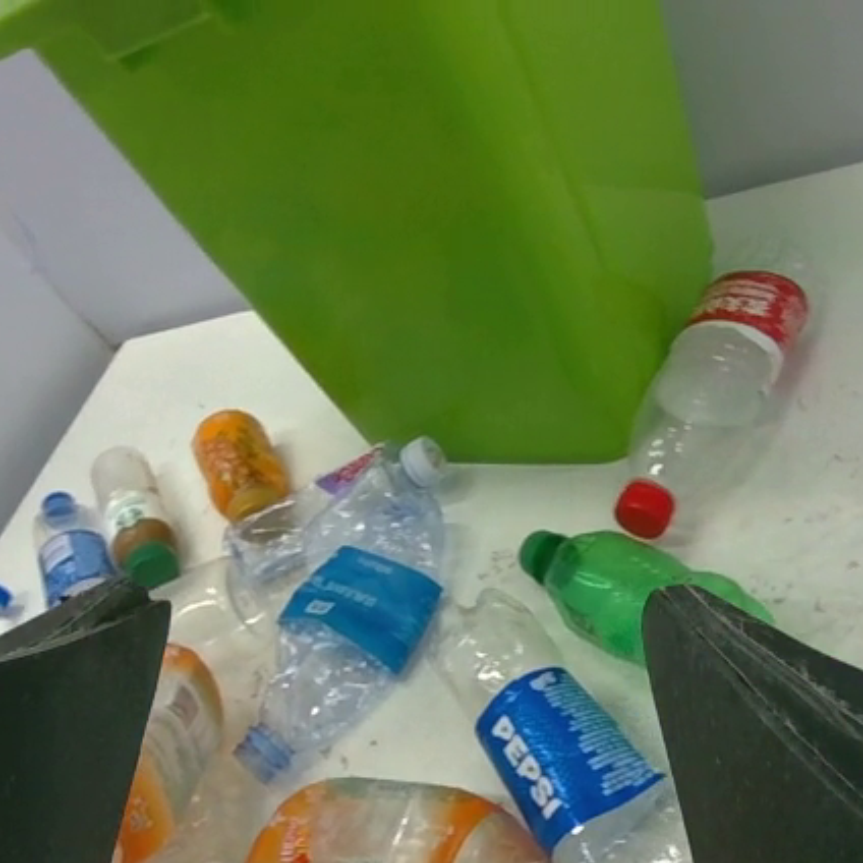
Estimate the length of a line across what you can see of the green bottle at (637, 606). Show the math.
True span ≈ 5.7 cm
Opposite edges: (617, 656), (660, 551)
Apparent span = √((660 - 617)² + (656 - 551)²) = 113 px
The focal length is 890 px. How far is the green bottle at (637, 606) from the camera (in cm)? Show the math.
Depth = focal length · true span / apparent span = 890 · 5.7 / 113 = 44.9 cm
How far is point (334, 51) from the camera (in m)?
0.388
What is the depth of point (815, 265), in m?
0.604
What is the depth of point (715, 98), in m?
0.656
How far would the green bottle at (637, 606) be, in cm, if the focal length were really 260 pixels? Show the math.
Depth = focal length · true span / apparent span = 260 · 5.7 / 113 = 13.1 cm
